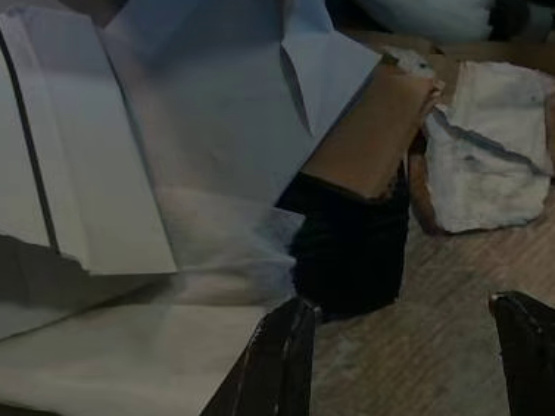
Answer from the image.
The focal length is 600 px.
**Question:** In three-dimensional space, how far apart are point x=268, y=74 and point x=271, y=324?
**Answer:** 88 mm

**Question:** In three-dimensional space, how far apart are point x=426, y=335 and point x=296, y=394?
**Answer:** 90 mm

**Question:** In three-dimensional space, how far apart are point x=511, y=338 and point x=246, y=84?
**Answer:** 100 mm

